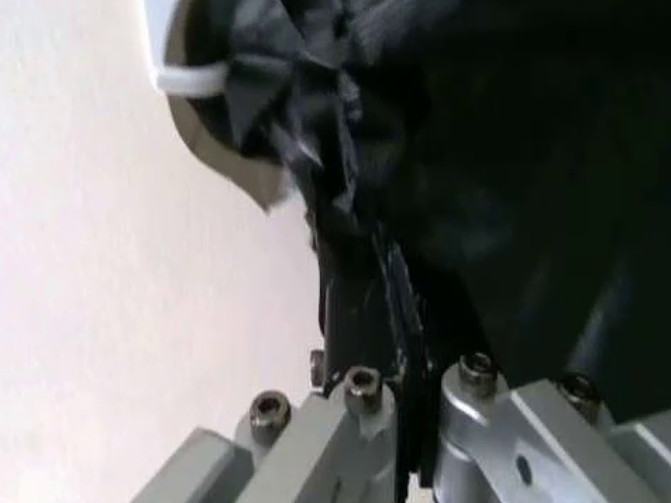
* **nearest pick (the spot at (x=329, y=76), the spot at (x=102, y=192)):** spot at (x=329, y=76)
* **nearest pick (the spot at (x=212, y=207), the spot at (x=339, y=137)):** spot at (x=339, y=137)
* **nearest pick (the spot at (x=97, y=264), the spot at (x=57, y=96)):** spot at (x=57, y=96)
* **the spot at (x=155, y=268) z-depth (mm):** 258
